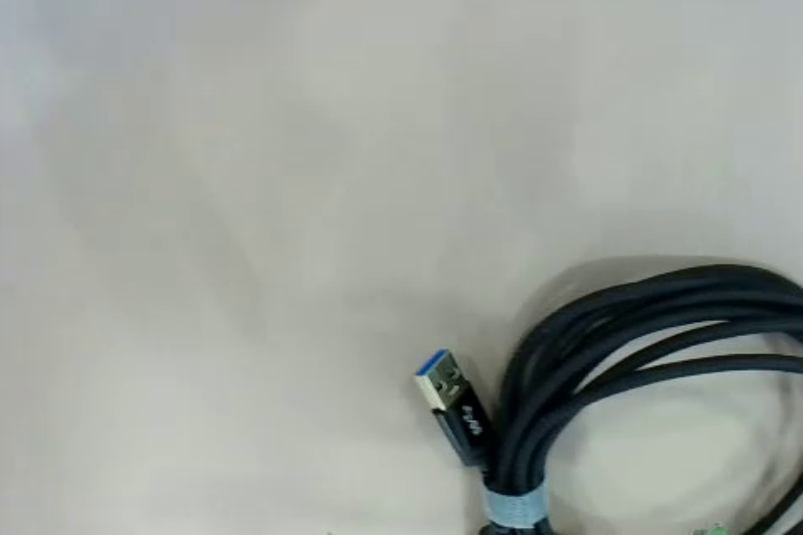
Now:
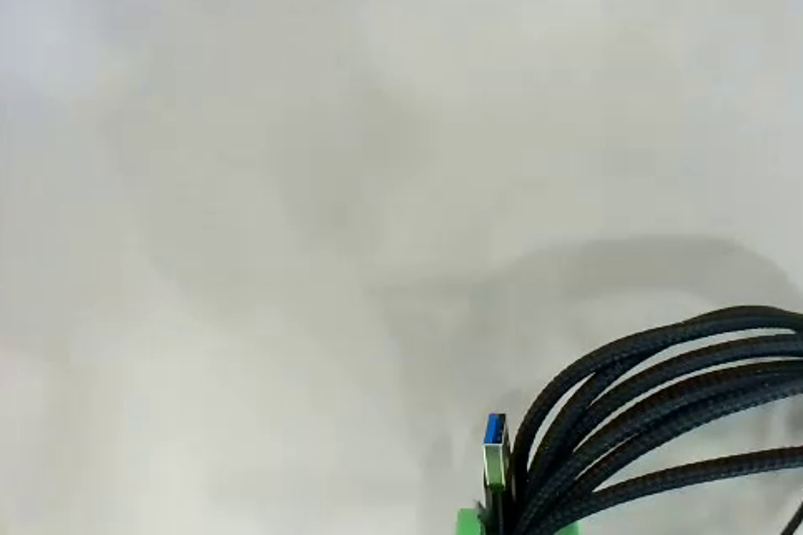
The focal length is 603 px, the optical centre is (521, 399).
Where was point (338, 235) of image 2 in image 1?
[339, 246]
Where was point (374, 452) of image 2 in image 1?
[375, 476]
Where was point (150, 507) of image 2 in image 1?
out of view
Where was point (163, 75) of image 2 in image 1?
[145, 72]
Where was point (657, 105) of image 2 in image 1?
[676, 112]
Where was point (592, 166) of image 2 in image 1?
[610, 175]
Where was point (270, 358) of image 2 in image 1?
[262, 379]
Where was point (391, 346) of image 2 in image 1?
[395, 364]
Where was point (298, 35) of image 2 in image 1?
[298, 30]
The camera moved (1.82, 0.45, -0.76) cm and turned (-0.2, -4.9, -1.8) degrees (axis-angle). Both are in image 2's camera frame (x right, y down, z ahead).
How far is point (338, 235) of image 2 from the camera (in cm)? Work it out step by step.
In image 1: (339, 246)
Lens distortion: too large to triangulate
Estimated depth: about 16.0 cm
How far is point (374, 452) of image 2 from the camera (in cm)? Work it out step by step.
In image 1: (375, 476)
Lens distortion: small
With the camera's turn undone = (375, 476) rotated by (0.2, 4.9, 1.8) degrees = (426, 469)
Parallax in x = 426 - 374 = 52 px
Pixels from centre = 426 - 521 = -95 px
Depth = (focal length * move right - pixels from centre * move ahead) / parallax = (603 * 1.82 - (-95) * (-0.76)) / 52 = (1097.46 - 72.2) / 52 = 1025.26 / 52 = 19.7 cm
